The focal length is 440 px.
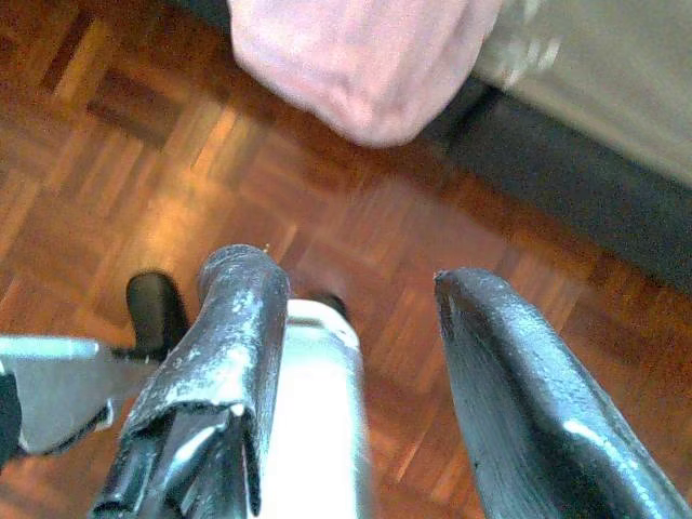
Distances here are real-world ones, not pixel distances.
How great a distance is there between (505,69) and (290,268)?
392 millimetres

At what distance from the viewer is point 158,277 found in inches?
24.82

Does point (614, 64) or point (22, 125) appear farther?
point (22, 125)

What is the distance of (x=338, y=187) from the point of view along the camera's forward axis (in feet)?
2.130

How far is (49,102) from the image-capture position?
0.631 m

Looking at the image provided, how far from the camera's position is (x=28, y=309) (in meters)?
0.634

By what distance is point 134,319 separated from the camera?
0.616 metres

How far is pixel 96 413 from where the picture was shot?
1.414 ft

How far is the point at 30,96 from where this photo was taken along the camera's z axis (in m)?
0.631

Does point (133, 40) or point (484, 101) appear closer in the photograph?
point (484, 101)

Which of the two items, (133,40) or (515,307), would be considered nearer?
(515,307)

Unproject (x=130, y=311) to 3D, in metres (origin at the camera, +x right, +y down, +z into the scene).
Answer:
(-0.309, 0.083, 0.624)

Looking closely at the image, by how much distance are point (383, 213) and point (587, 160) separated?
0.286m

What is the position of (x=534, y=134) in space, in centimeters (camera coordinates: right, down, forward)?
(19.8, -12.4, 44.4)

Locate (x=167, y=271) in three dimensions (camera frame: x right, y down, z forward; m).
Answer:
(-0.263, 0.026, 0.644)

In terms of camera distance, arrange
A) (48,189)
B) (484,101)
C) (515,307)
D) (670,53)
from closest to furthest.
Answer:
(515,307) < (670,53) < (484,101) < (48,189)

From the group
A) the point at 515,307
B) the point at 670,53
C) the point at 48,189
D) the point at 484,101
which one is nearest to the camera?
the point at 515,307

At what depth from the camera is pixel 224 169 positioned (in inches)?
25.35

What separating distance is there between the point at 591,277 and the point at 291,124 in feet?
1.711

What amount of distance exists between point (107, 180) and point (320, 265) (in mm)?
338

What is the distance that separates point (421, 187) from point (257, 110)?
0.890ft

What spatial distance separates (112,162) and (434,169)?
478 mm

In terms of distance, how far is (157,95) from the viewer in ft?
2.101
